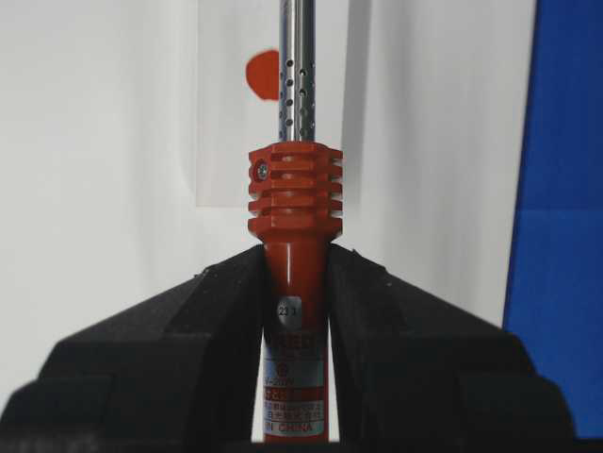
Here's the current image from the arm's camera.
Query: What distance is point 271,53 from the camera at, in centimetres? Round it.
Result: about 24 centimetres
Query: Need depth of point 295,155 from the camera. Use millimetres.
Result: about 149 millimetres
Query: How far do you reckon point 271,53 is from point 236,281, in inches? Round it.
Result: about 6 inches
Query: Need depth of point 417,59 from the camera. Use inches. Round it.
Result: about 10 inches
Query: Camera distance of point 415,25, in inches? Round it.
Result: about 10 inches
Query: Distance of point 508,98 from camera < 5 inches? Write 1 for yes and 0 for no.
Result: 0
